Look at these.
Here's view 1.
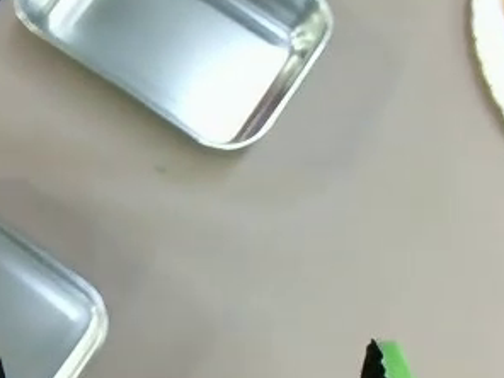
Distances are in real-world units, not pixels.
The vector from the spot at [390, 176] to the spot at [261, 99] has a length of 11 centimetres.
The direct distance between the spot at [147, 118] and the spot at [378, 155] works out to 17 centimetres.
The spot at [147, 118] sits 42 centimetres from the camera.
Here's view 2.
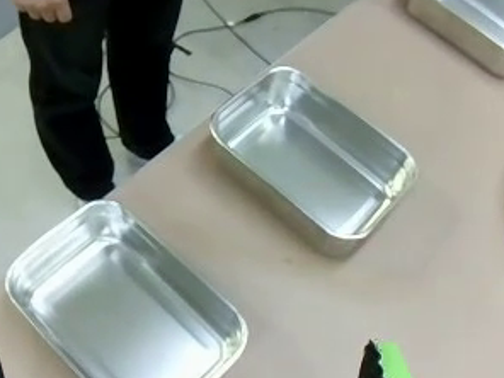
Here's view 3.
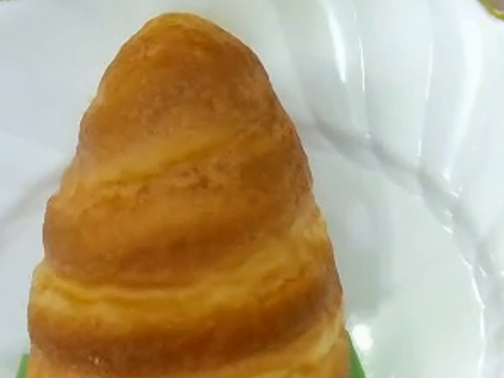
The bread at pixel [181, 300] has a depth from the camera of 9 centimetres.
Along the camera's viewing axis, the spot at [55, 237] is 10 centimetres out.
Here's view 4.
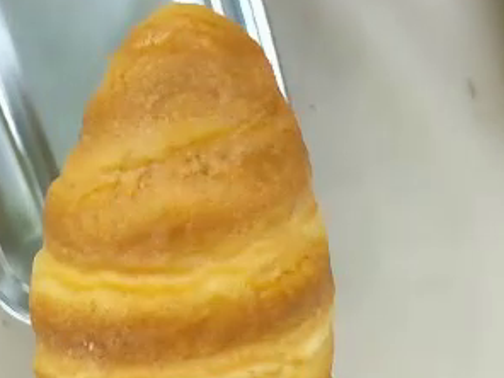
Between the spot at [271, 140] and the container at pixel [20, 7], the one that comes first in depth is the spot at [271, 140].
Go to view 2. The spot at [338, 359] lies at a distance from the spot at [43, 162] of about 129 centimetres.
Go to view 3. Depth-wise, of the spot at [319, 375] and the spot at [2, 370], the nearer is the spot at [319, 375].
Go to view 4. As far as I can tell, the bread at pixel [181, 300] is 10 centimetres from the camera.
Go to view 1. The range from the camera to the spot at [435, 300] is 43 centimetres.
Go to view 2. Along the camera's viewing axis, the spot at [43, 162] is 163 centimetres out.
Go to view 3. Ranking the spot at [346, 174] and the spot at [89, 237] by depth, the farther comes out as the spot at [346, 174].
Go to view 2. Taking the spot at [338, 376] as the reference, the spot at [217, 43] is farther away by 139 centimetres.
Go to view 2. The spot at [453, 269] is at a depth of 60 centimetres.
